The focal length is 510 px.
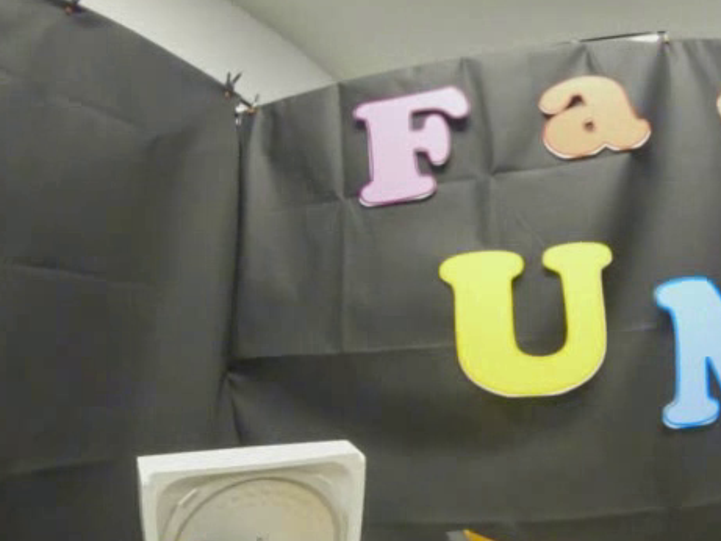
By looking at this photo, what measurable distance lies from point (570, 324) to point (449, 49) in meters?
2.62

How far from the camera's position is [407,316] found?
1.02m

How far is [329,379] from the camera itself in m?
1.04

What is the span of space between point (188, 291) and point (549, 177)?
0.85 meters

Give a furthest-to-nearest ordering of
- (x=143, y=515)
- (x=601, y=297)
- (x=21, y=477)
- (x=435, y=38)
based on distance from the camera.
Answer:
(x=435, y=38) > (x=601, y=297) > (x=21, y=477) > (x=143, y=515)

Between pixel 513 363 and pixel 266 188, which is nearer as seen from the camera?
pixel 513 363

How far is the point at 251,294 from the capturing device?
47.47 inches

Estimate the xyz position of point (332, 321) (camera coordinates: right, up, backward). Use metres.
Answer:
(-0.062, -0.126, -1.089)

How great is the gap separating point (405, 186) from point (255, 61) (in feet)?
6.55

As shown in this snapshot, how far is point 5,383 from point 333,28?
2902 mm

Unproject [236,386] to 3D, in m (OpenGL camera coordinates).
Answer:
(-0.293, -0.310, -1.124)

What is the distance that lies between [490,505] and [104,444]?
754mm

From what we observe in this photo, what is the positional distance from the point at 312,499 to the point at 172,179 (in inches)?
37.12

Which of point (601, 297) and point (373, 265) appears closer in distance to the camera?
point (601, 297)

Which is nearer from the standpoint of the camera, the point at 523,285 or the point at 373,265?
the point at 523,285

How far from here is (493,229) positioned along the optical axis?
1.01 meters

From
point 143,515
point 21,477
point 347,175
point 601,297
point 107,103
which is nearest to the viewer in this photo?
point 143,515

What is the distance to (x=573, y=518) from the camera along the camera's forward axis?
759mm

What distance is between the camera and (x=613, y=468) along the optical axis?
760 millimetres

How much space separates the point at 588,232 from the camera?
3.023 ft

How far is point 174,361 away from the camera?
1.01 m

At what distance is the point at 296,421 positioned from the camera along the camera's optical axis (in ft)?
3.39

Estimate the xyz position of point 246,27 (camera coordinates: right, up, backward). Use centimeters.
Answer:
(-65.1, 168.1, -262.6)
